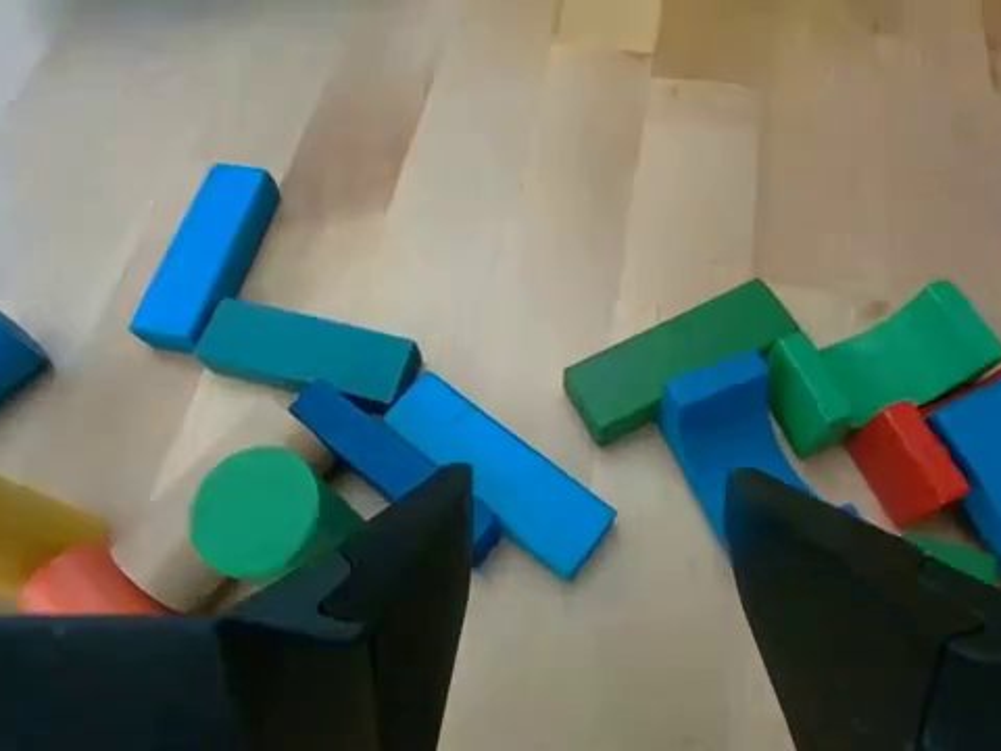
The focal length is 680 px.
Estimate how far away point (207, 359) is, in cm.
22.8
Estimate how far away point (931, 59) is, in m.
0.289
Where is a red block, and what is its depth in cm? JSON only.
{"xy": [904, 459], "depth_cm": 18.8}
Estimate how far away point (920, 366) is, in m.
0.207
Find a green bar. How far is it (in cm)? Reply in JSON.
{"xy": [680, 359], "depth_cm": 21.5}
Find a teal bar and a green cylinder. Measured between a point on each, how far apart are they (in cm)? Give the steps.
Teal bar: pixel (305, 347), depth ≈ 22.5 cm
Green cylinder: pixel (257, 512), depth ≈ 15.4 cm
Difference across the image ≈ 4.3 cm
Depth difference = 22.5 − 15.4 = 7.1 cm
Distance = √(difference across the image² + depth difference²) = √(4.3² + 7.1²) = 8.3 cm
